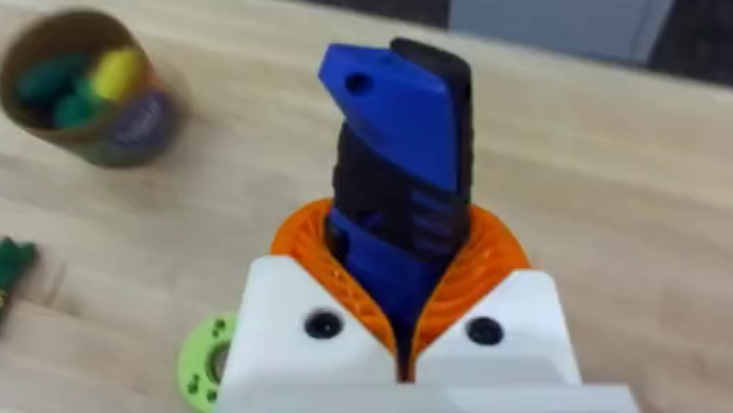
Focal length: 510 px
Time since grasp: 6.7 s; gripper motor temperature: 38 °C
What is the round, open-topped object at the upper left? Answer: It is a container with green and yellow items inside.
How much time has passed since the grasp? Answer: 6.7 s have passed since the grasp.
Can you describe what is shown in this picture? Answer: A gripper with white and orange fingers holds a blue and black object above a light wooden table, with a container of colorful items and a light green round part nearby.
distance camera point <114, 274> Answer: 53.2 cm
From the camera's point of view, which is nearer: the bucket at <90, 86> or point <708, 56>? Answer: the bucket at <90, 86>
From the camera's point of view, is point <617, 10> more than 90 cm away? Answer: yes
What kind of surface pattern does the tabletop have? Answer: It has a light wood-grain pattern.
